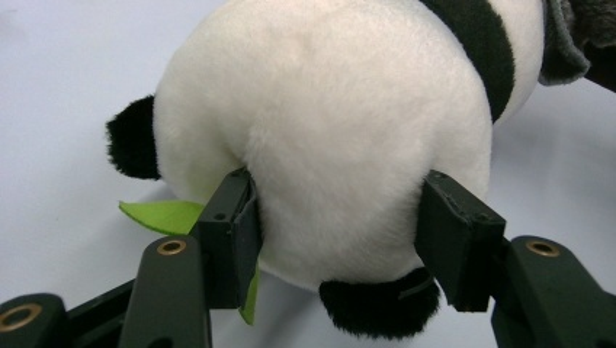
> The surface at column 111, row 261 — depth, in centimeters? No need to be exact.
14cm
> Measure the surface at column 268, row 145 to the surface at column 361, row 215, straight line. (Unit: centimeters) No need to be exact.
3cm
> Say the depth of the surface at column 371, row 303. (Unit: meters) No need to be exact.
0.11m
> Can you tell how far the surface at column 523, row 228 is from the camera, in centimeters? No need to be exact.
22cm
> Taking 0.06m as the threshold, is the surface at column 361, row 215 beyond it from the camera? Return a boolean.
True
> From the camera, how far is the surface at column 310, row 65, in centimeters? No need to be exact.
8cm
